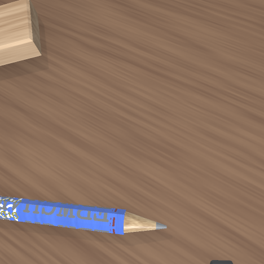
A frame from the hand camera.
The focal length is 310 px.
The gap between the jaw tips and the pencil at pixel (43,212) is about 1 inch.
